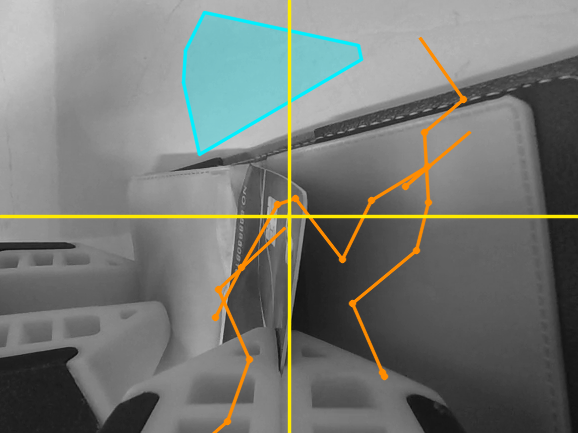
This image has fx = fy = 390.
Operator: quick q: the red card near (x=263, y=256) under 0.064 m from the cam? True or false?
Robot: false
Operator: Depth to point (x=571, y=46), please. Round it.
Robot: approximately 0.07 m
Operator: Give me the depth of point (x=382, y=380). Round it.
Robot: approximately 0.07 m
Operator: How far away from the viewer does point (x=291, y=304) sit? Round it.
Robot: approximately 0.08 m
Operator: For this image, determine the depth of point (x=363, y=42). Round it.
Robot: approximately 0.09 m
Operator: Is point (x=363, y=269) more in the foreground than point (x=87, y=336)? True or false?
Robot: true
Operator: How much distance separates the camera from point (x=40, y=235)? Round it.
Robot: approximately 0.28 m
